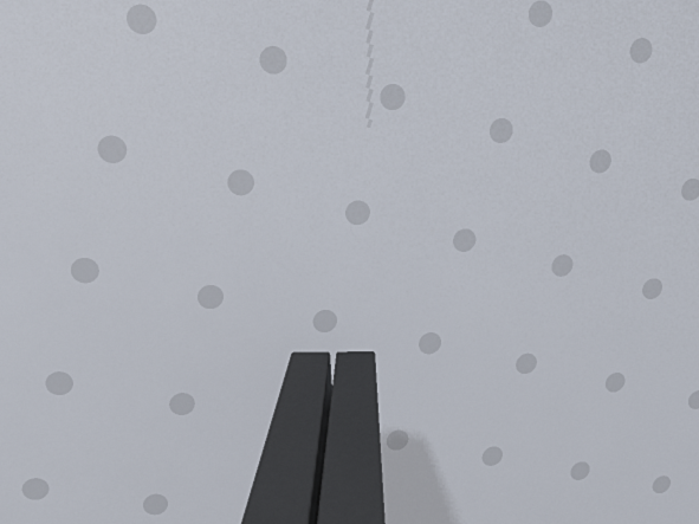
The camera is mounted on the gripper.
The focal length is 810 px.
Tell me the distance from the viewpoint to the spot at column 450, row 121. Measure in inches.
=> Approximately 5 in
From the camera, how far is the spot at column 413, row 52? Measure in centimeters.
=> Approximately 12 cm
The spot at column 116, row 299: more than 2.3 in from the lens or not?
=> Yes
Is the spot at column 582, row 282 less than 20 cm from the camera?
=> Yes
